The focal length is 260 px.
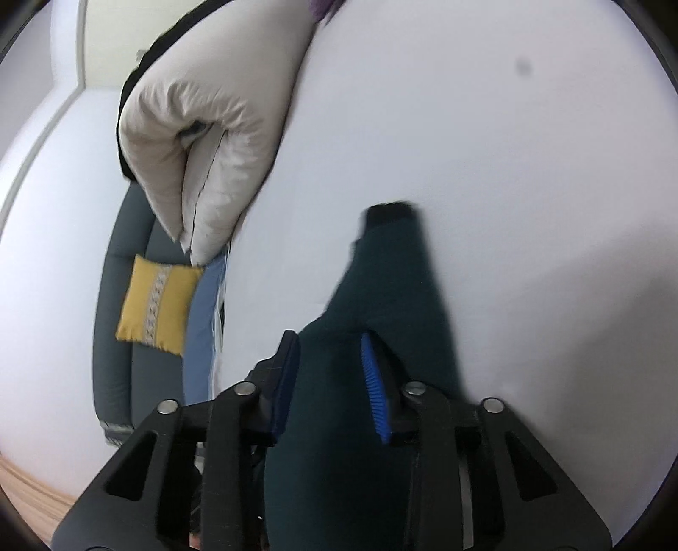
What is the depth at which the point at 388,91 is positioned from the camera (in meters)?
0.138

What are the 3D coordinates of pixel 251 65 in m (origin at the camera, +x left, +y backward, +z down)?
(0.140, -0.320, -0.346)

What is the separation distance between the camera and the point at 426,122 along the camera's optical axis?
105 mm

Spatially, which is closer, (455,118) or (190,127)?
(455,118)

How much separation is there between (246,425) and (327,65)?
14.83 inches

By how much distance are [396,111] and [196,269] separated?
48.20 inches

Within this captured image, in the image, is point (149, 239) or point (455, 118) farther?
point (149, 239)

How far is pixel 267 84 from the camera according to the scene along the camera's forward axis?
34.3 cm

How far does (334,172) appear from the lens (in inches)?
7.49

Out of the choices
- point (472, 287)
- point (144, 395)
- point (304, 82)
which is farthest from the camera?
point (144, 395)

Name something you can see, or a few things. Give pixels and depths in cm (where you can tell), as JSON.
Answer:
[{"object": "garment", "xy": [393, 271]}, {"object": "yellow cushion", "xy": [158, 303], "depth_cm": 98.2}, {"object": "grey seat", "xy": [112, 360]}]

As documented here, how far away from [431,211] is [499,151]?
38 millimetres

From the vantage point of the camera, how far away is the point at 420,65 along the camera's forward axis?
110 millimetres

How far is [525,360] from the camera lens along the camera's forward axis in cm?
5.7

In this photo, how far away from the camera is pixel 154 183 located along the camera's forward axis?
1.704 ft

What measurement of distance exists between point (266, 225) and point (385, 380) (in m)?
0.318

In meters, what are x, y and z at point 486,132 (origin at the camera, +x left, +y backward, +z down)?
(-0.056, -0.076, -0.052)

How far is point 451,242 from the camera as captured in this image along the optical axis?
0.089 metres
